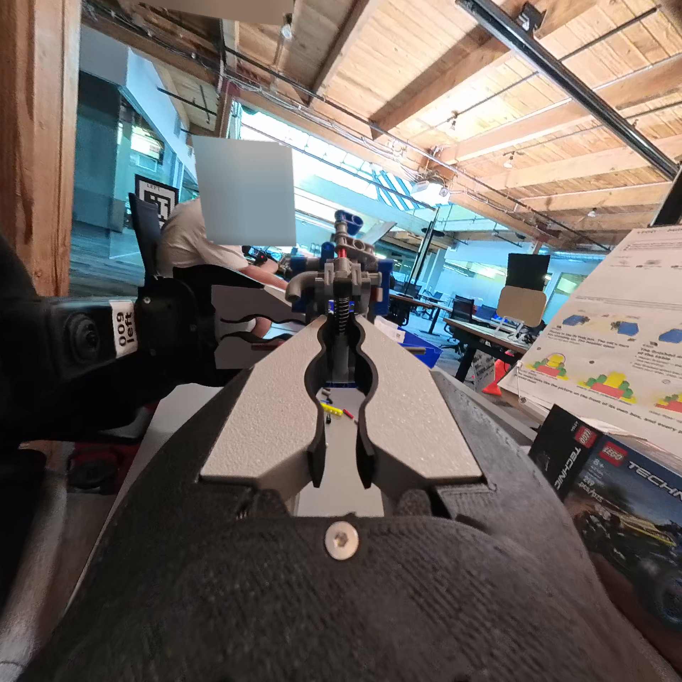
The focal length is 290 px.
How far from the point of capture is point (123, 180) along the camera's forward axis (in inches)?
182.93

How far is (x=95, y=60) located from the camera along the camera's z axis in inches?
147.44

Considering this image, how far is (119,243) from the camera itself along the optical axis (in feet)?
15.025

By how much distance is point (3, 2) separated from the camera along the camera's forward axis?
0.474m

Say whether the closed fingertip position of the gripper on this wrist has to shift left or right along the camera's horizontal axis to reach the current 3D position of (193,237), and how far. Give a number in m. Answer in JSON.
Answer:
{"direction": "left", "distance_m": 0.588}

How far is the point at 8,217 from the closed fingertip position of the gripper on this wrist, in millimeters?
805

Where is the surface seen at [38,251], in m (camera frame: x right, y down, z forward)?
(-0.654, -0.193, 0.618)

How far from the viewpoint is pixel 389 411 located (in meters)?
0.080

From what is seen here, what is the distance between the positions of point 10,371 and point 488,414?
756 mm

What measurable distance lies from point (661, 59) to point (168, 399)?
4.587m

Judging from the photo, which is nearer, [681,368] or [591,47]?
[681,368]

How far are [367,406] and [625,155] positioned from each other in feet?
18.945

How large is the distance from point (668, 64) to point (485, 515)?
14.810 feet

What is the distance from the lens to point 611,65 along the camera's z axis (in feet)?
9.025

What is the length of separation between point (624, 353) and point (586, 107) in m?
3.750

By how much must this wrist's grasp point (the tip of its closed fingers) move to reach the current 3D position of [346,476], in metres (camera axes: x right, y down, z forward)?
(0.007, 0.176, 0.189)

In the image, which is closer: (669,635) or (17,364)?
(17,364)

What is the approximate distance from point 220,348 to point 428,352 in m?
0.584

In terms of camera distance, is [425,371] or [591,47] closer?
[425,371]

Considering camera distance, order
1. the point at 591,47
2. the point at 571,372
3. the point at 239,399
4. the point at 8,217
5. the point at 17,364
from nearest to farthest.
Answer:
the point at 239,399 → the point at 17,364 → the point at 571,372 → the point at 8,217 → the point at 591,47

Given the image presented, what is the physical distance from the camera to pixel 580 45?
2.645 m

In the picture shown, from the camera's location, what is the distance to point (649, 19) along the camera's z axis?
2.280 m

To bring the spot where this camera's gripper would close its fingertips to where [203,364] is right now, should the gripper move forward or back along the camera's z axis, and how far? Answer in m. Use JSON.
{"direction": "forward", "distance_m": 0.065}

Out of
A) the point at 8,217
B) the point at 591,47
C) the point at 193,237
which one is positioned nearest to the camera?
the point at 8,217

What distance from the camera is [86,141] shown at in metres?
4.156

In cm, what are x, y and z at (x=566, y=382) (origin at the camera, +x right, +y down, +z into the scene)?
(36.8, 6.8, 46.7)

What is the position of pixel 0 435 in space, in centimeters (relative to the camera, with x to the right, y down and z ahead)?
(-30.2, 8.4, 25.3)
